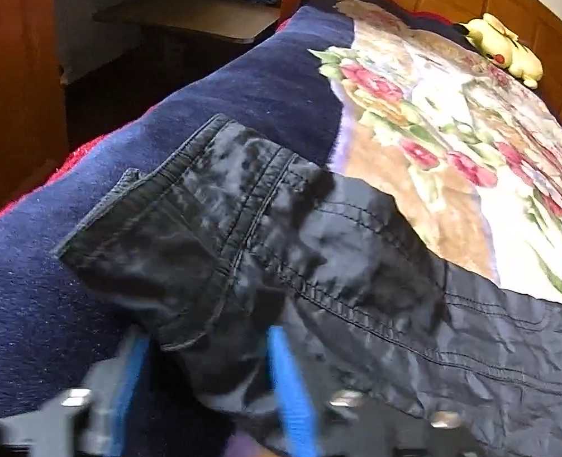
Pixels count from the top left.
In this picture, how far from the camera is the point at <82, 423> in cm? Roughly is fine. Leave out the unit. 6
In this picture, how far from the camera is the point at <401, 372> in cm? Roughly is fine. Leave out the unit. 13
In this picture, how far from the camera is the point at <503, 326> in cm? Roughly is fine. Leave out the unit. 17
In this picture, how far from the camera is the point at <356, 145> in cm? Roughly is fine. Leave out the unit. 28
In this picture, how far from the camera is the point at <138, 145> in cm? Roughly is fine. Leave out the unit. 19
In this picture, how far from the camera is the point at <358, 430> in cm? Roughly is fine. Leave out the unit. 7
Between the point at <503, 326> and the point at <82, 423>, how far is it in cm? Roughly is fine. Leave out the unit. 21
